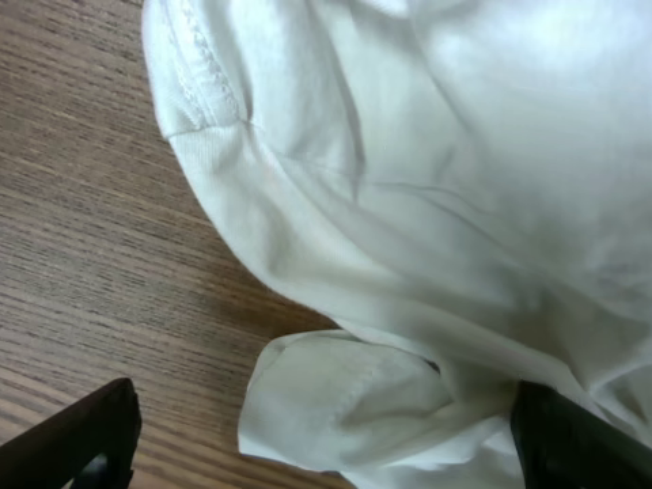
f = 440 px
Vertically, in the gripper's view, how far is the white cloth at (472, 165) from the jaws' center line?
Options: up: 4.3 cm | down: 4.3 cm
up: 4.3 cm
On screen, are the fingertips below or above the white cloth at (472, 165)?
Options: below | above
below
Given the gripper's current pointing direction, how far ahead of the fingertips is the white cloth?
3.2 cm
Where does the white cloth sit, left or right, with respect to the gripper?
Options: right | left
right
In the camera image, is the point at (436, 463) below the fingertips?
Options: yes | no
yes
